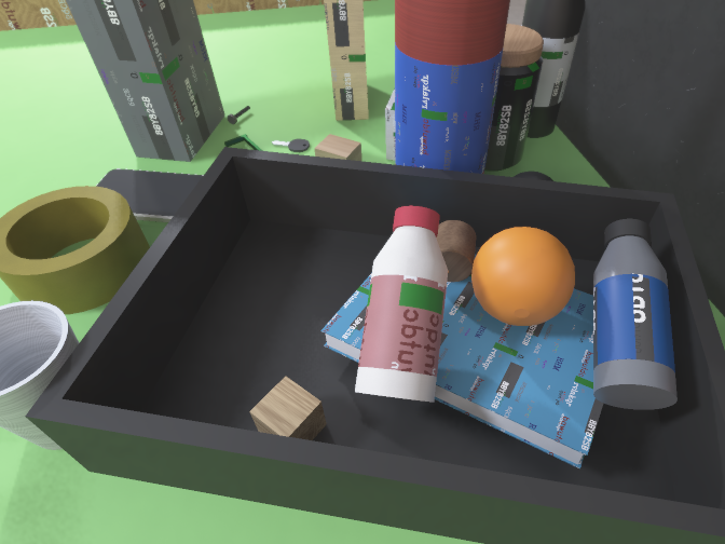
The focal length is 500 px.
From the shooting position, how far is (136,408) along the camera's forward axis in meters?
0.354

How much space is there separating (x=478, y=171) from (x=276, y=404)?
276 millimetres

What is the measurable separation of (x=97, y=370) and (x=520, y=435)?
10.24 inches

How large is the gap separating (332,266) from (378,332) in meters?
0.160

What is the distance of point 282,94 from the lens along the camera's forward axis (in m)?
0.670

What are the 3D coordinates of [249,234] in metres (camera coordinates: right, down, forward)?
(-0.105, -0.035, 0.478)

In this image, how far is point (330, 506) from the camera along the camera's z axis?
0.958 feet

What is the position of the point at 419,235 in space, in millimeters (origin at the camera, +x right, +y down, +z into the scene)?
(36, -23, 311)

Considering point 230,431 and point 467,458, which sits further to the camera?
point 467,458

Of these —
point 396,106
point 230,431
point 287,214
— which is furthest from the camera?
point 287,214

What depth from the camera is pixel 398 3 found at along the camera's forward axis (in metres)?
0.368

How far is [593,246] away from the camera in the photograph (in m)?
0.420

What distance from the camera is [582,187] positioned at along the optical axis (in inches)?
15.38

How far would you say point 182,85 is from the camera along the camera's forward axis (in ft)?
1.764

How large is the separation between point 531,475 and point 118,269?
1.159ft

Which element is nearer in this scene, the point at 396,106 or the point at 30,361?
the point at 30,361

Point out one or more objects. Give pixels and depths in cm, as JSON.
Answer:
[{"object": "bottle", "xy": [632, 323], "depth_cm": 28.3}, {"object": "cylinder", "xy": [456, 248], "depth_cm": 36.3}]

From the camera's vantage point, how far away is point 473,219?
16.92 inches
